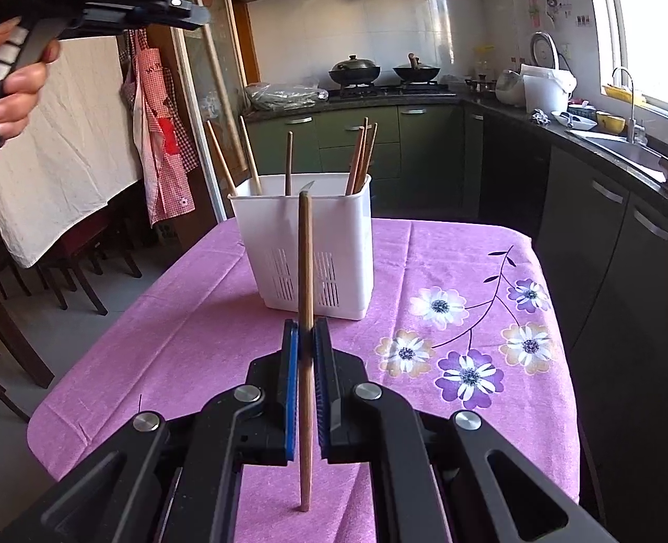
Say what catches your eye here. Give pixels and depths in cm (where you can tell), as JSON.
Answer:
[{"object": "white slotted utensil holder", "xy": [339, 235], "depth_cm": 30.5}, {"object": "long pale chopstick", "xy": [250, 156]}, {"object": "desk", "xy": [209, 327], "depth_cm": 38.6}]

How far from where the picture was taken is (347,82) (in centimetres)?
171.8

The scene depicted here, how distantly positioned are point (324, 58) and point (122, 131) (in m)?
1.462

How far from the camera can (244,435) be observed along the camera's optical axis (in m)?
0.070

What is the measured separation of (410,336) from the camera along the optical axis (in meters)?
0.345

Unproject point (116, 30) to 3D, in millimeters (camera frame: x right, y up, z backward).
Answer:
(-180, 205, -167)

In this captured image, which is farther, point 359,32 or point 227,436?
point 359,32

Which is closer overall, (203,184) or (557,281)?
(557,281)

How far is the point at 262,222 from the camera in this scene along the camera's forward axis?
1.058ft

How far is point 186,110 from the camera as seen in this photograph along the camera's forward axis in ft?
3.617

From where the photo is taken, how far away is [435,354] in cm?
31.9

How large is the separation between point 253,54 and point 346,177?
215.0cm

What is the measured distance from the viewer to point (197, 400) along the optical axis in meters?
0.295

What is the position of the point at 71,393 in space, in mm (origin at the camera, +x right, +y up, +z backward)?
(-330, -166, -288)

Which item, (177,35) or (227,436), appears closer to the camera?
(227,436)

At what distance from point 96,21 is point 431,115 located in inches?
70.28

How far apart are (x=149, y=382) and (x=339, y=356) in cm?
31.7

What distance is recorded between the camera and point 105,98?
902 millimetres
